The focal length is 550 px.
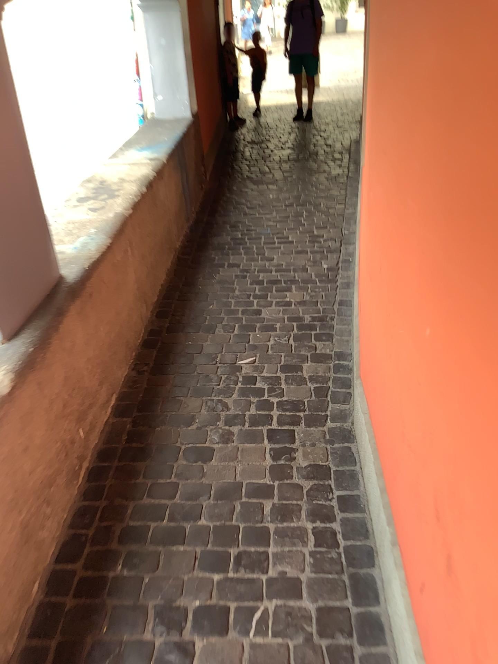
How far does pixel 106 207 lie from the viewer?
269cm

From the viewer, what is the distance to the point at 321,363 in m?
2.48

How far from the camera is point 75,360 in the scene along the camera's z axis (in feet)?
6.29

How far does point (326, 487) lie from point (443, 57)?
1.38 meters

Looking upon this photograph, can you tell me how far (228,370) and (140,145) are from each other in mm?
2149

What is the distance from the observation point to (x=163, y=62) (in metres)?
4.51

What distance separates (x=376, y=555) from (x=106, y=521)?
0.86 metres

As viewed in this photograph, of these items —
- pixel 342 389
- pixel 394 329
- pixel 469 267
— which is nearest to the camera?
pixel 469 267

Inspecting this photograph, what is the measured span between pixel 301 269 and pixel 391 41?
6.86 feet

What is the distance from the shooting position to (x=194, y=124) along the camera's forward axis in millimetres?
4605

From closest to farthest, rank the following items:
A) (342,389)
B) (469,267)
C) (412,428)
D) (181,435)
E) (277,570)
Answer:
(469,267) → (412,428) → (277,570) → (181,435) → (342,389)

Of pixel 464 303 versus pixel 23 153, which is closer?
pixel 464 303

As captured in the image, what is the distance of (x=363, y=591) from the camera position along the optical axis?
153cm

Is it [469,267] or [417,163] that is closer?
[469,267]

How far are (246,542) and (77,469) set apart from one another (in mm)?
645

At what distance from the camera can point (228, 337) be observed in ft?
8.98

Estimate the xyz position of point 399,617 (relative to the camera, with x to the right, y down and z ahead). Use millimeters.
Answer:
(380, 733, 1377)

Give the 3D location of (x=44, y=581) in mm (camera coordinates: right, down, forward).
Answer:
(-597, 751, 1610)

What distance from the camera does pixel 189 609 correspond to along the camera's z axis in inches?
59.6

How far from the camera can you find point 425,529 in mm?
1125

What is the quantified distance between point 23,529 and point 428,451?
1092 millimetres

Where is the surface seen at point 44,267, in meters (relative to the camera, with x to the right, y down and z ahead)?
(-0.70, -0.20, 1.88)

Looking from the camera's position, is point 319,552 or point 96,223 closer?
point 319,552
